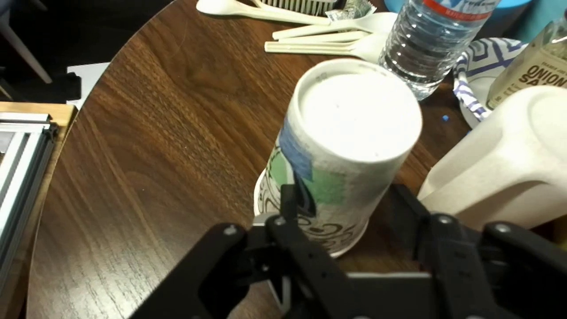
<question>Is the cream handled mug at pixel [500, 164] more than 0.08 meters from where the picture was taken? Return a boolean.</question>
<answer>True</answer>
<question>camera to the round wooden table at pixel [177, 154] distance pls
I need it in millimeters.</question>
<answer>It's about 260 millimeters away.</answer>
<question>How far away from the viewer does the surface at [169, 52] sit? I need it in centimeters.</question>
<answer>The surface at [169, 52] sits about 31.3 centimeters away.</answer>
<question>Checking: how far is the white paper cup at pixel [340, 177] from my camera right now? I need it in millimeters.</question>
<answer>About 136 millimeters from the camera.</answer>
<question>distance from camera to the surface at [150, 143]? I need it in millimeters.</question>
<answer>Roughly 262 millimeters.</answer>
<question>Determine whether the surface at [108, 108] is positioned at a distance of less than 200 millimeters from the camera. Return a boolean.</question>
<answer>False</answer>
